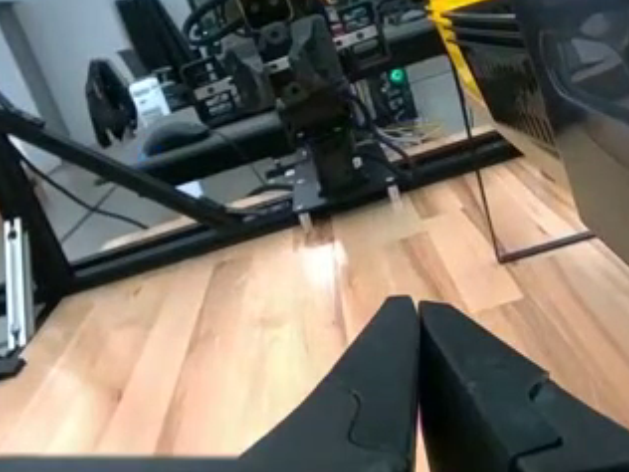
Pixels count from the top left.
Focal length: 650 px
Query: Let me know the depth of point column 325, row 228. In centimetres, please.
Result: The depth is 74.6 centimetres.
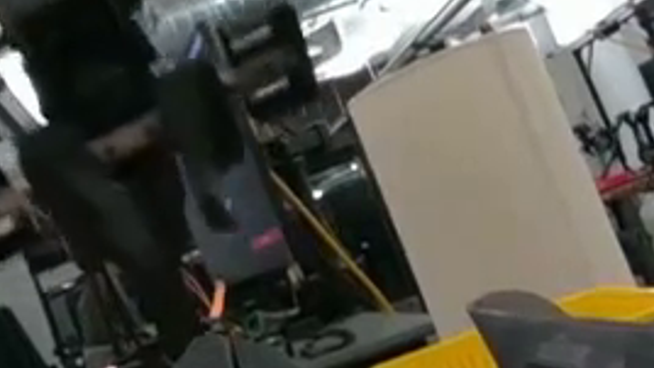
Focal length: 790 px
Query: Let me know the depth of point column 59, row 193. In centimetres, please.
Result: The depth is 32.6 centimetres.
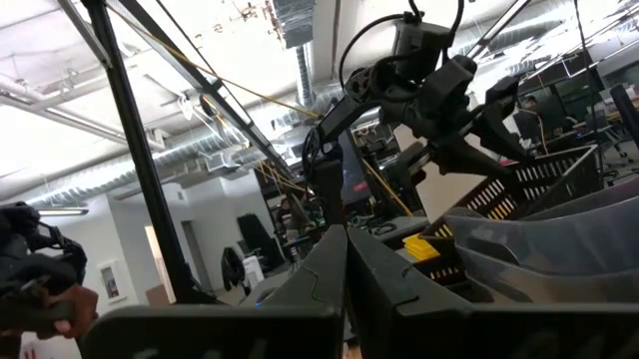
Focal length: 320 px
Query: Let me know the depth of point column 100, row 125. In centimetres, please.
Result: The depth is 331.1 centimetres.
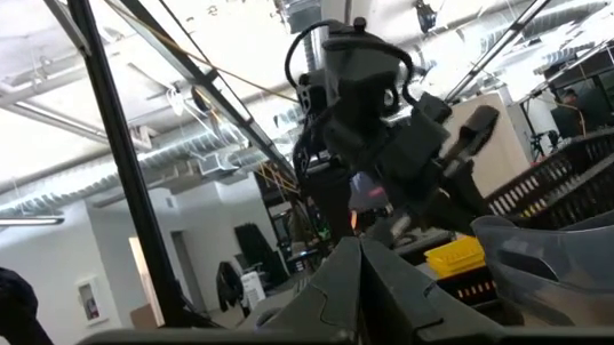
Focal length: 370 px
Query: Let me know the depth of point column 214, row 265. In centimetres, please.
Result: The depth is 471.1 centimetres.
